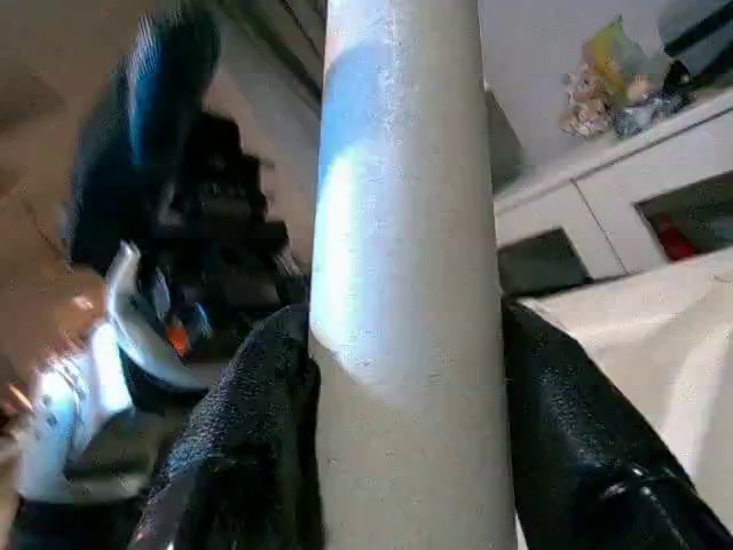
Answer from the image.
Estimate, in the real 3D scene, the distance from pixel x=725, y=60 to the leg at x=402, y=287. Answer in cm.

75.4 cm

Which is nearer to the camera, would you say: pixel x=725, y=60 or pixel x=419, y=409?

pixel x=419, y=409

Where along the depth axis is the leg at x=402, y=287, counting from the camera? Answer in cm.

8.2 cm

